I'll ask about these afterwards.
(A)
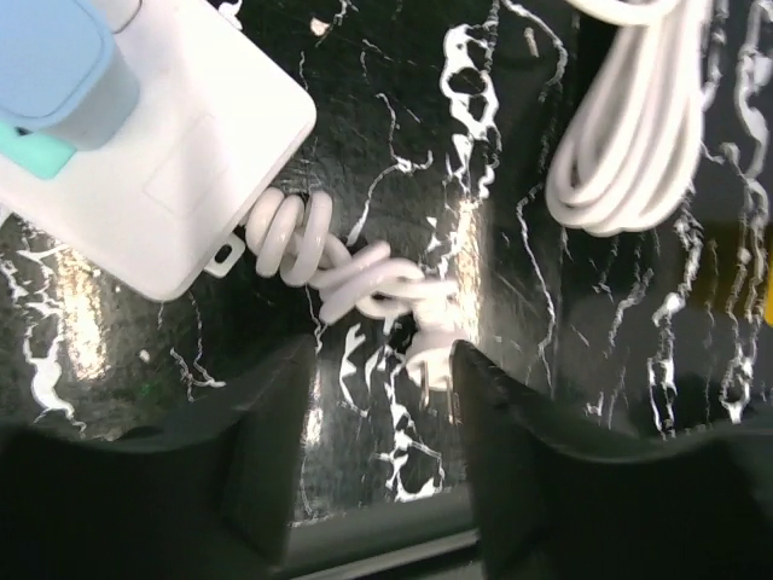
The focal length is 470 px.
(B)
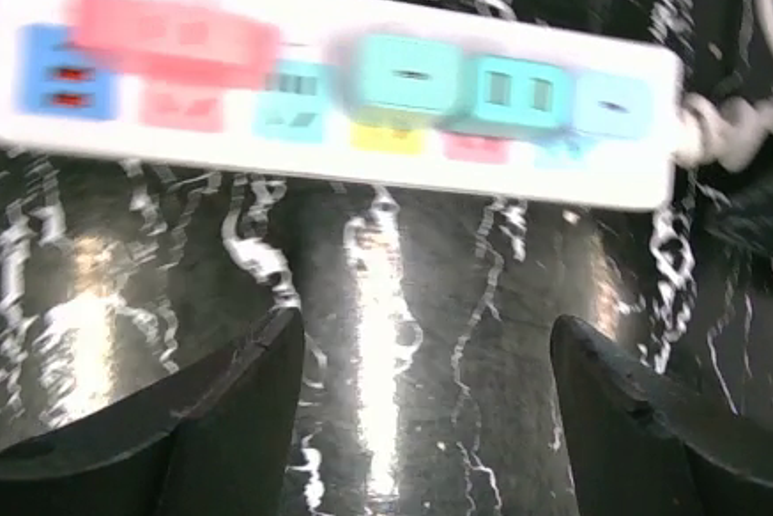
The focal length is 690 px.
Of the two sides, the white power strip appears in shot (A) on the left.
